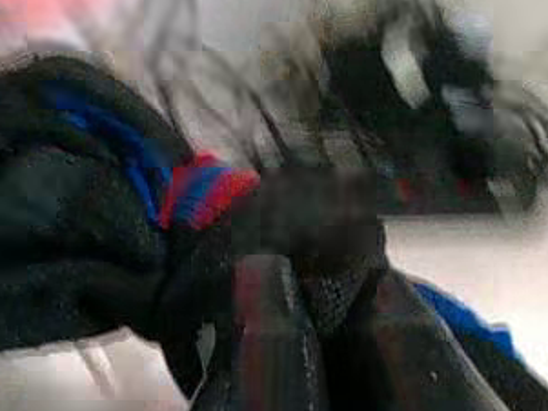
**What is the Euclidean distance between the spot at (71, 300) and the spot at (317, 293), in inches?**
2.1

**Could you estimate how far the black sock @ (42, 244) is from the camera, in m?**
0.128

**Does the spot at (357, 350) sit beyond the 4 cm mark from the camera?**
yes

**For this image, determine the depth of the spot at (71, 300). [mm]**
126

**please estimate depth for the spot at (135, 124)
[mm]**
143

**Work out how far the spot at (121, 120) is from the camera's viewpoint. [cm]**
14.3

